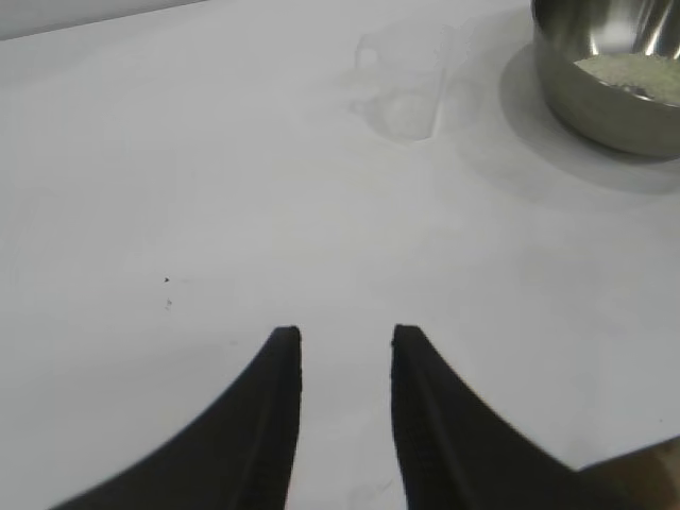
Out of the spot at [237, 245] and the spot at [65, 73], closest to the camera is the spot at [237, 245].
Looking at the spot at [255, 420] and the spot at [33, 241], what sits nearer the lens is the spot at [255, 420].
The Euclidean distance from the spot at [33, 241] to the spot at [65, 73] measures 21.1 centimetres.
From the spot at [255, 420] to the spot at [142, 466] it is 1.8 centimetres.
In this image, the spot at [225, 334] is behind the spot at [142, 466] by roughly 31.5 centimetres.
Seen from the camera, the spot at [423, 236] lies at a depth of 42.6 centimetres.
